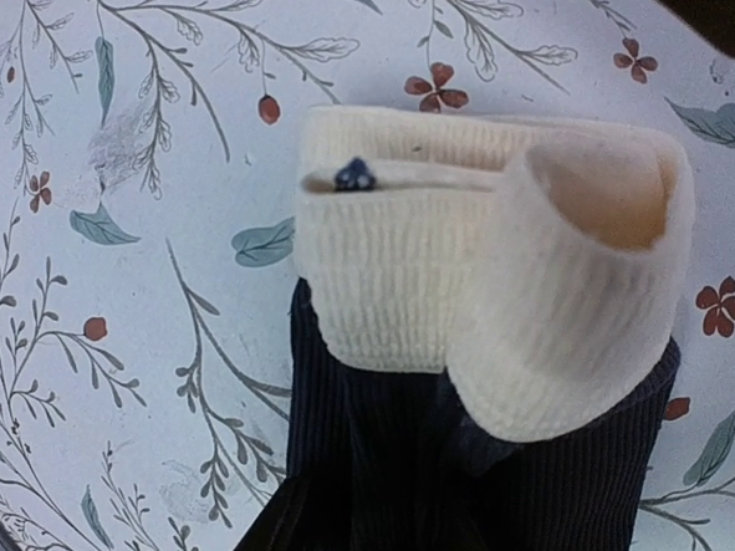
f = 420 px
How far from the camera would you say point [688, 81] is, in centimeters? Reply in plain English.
Point [688, 81] appears at a camera distance of 8.2 centimeters.
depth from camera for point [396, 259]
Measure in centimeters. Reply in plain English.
Along the camera's viewing axis, point [396, 259] is 8.1 centimeters out.
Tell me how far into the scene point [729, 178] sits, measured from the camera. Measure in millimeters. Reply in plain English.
The range from the camera to point [729, 178] is 82 millimeters.
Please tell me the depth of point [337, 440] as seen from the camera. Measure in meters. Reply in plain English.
Point [337, 440] is at a depth of 0.095 meters.
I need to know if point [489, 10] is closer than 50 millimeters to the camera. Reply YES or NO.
NO
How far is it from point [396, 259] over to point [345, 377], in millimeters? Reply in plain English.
The straight-line distance between point [396, 259] and point [345, 377] is 30 millimeters.
